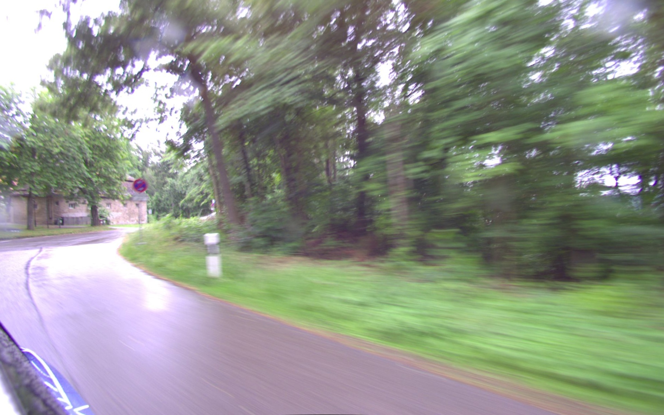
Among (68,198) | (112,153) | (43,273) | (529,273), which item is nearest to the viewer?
(529,273)

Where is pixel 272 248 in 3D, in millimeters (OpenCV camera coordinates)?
(-1863, 1394, 11869)

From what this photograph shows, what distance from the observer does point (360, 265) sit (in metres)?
10.6

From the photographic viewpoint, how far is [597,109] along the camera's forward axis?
5897 millimetres

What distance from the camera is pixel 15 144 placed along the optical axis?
2929 centimetres

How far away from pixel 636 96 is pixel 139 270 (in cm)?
1203

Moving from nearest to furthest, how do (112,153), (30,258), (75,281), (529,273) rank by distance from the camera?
(529,273) → (75,281) → (30,258) → (112,153)

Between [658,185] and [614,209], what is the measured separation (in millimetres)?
9202

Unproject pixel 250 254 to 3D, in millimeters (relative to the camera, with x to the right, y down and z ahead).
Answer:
(-2590, 1595, 11790)

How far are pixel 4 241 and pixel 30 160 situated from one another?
8.58 metres

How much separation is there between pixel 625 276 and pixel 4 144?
39890 mm

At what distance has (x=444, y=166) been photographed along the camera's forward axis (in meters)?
19.6

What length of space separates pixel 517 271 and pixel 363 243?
5972 mm

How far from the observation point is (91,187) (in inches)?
1622

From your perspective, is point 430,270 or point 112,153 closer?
point 430,270

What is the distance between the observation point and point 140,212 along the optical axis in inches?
2458

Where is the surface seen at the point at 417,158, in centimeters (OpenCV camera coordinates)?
(292, -151, 1113)

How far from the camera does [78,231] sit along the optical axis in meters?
43.2

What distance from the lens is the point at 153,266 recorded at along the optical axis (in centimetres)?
974

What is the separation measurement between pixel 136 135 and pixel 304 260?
48.3ft

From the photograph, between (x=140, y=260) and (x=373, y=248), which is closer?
(x=373, y=248)

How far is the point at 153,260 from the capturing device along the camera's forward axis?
10545mm
